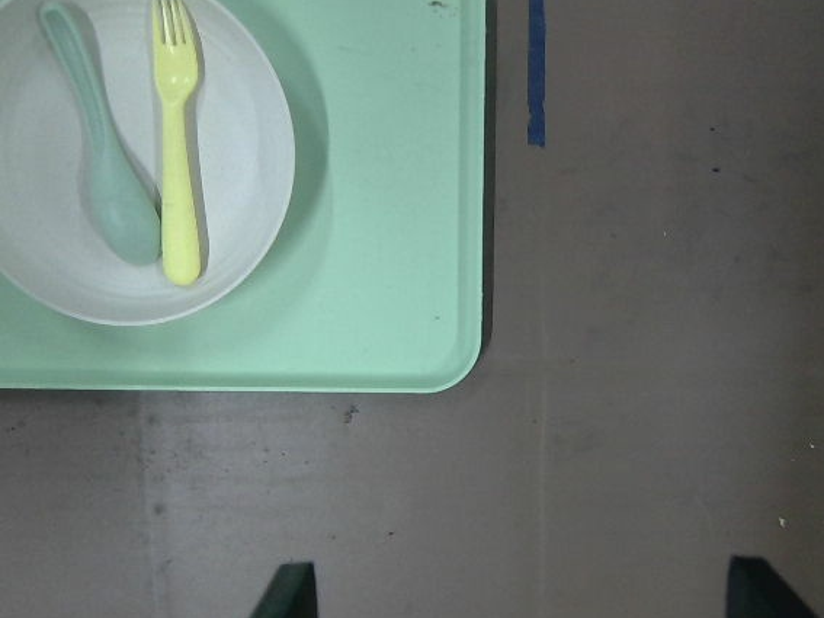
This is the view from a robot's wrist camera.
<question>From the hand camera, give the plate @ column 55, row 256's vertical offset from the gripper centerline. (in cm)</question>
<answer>Target offset 7.9 centimeters up.</answer>
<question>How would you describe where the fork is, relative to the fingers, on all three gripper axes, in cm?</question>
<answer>Go 18.3 centimeters to the left, 20.7 centimeters up and 24.5 centimeters forward.</answer>
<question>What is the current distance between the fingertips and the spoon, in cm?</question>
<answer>Approximately 35.0 centimeters.</answer>
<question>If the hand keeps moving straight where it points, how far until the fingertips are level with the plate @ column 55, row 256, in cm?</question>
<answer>The plate @ column 55, row 256 is 25.4 centimeters ahead.</answer>
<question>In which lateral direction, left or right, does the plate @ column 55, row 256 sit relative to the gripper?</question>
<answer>Easy: left.</answer>
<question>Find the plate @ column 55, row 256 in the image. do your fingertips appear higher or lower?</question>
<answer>The fingertips are lower in the image.</answer>
